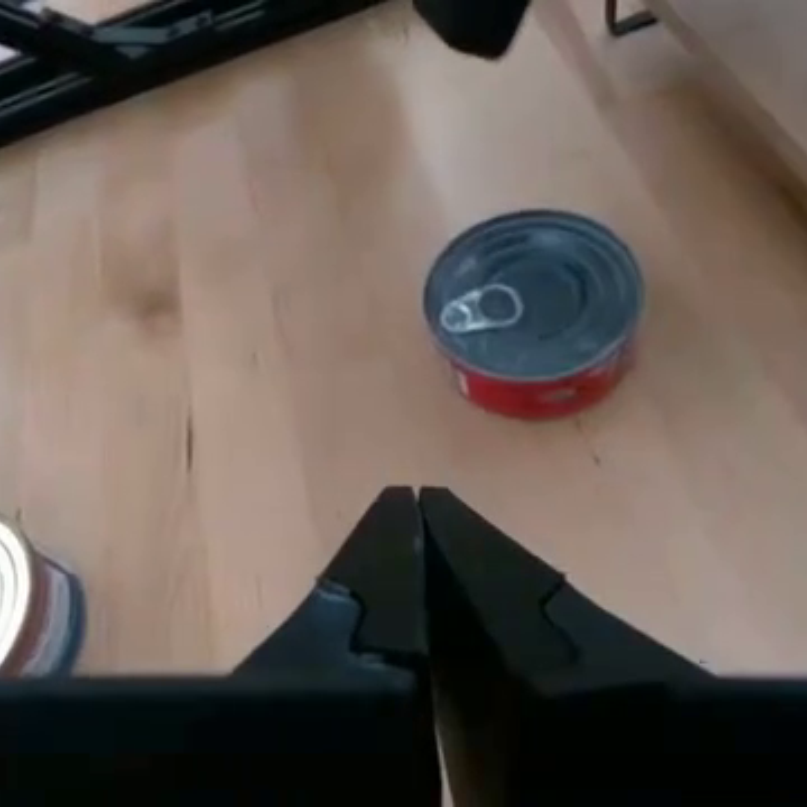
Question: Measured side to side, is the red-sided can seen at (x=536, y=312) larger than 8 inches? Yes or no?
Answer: No

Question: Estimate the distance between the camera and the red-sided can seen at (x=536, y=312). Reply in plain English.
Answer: Its depth is about 11.5 inches.

